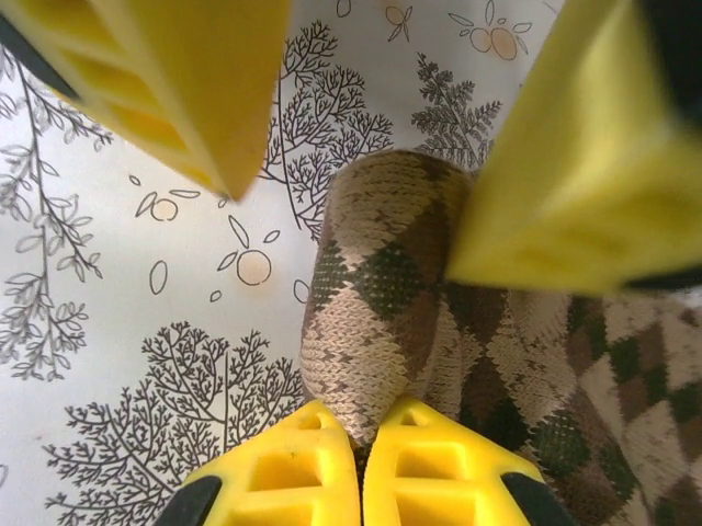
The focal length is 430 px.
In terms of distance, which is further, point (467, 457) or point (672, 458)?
point (672, 458)

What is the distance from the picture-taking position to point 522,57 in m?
0.156

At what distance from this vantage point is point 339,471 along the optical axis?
0.064 metres

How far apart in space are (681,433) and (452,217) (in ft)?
0.383

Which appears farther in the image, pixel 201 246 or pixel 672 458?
pixel 672 458

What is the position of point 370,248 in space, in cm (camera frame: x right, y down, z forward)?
(0.3, -0.3, 8.2)

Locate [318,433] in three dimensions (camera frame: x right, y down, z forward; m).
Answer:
(-0.006, 0.030, 0.076)

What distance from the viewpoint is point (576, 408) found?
110mm

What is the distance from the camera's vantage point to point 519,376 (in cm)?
10.9

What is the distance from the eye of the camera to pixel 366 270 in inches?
3.20

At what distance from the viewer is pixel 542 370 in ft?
0.365

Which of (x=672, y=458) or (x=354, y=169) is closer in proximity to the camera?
(x=354, y=169)

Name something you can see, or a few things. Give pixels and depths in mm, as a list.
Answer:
- brown-and-cream argyle sock (384, 297): 80 mm

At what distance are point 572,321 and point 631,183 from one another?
0.095 m

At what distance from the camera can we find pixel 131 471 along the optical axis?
0.093 meters

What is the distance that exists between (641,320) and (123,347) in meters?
0.150

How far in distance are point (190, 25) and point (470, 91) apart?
0.116 m

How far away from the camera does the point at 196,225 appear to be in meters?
0.107
